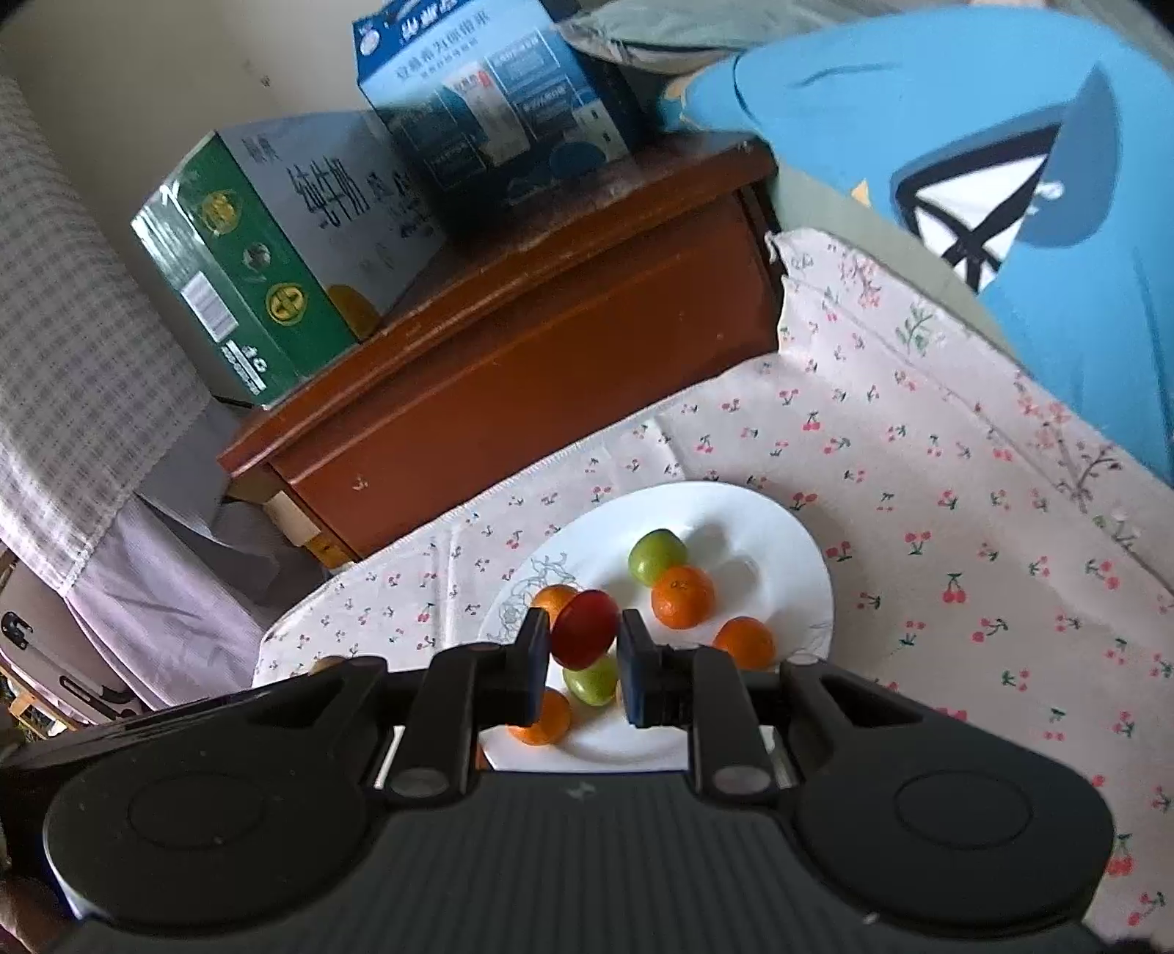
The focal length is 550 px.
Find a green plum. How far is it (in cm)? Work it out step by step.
Location: (658, 551)
Opposite edges: (630, 573), (679, 539)
Apparent size = sqrt((679 - 630)^2 + (573 - 539)^2) = 60 px
Actual size ≈ 3.3 cm
Depth = focal length * actual size / apparent size = 550 * 3.3 / 60 = 30.2 cm
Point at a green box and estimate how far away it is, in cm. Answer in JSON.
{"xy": [291, 230], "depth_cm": 30.8}
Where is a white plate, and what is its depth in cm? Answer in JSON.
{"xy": [768, 571], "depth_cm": 27.1}
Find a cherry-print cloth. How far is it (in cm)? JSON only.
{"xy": [996, 548], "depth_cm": 21.2}
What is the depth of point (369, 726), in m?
0.076
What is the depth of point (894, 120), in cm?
16.2
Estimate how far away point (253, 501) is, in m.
0.605
